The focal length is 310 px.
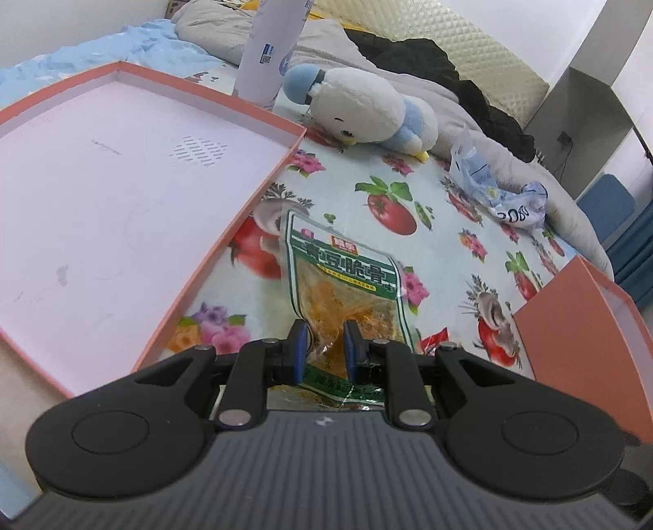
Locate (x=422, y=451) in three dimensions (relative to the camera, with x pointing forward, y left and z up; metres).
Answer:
(0.048, -0.018, -0.038)

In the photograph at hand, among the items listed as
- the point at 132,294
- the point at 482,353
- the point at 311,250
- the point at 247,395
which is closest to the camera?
the point at 247,395

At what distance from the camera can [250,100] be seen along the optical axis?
13.30 inches

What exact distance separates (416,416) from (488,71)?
208.7cm

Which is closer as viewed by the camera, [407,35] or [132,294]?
[132,294]

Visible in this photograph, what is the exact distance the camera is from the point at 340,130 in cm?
39.9

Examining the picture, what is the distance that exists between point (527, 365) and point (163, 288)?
37.3cm

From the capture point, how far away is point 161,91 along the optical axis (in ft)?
1.080

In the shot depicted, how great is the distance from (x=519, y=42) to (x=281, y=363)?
226.7 cm

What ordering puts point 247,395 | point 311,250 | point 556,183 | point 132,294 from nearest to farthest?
point 247,395
point 132,294
point 311,250
point 556,183

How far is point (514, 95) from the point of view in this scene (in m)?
1.514

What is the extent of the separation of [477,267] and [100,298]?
402 mm

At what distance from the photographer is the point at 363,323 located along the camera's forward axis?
183 millimetres

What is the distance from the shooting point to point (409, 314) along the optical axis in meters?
0.260

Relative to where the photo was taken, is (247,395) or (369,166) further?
(369,166)

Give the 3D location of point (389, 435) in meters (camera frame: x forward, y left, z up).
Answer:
(0.054, -0.013, -0.037)

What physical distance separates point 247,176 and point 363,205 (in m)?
0.132

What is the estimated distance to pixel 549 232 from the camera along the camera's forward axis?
0.665m

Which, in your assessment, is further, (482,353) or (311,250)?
(482,353)

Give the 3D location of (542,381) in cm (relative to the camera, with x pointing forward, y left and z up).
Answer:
(26.3, -24.6, -14.4)

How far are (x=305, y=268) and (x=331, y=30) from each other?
932mm

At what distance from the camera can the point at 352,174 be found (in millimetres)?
382

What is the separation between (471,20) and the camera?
130.7 cm
